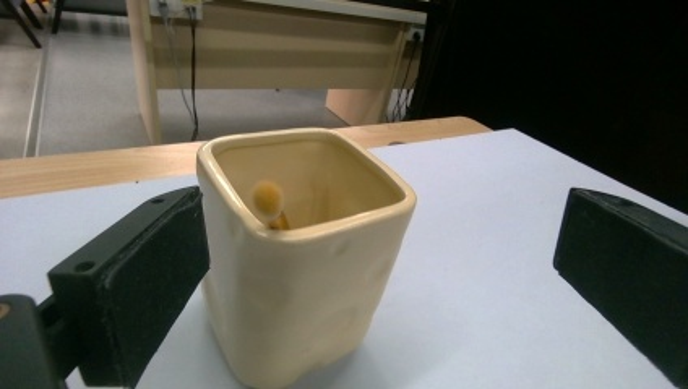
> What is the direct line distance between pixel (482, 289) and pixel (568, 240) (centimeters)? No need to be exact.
21 cm.
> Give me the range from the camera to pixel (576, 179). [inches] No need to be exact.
19 in.
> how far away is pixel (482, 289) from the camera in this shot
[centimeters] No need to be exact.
28 cm.
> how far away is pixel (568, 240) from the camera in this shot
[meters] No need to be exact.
0.09 m.
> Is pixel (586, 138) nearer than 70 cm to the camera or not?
Nope.
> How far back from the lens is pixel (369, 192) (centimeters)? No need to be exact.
19 cm.
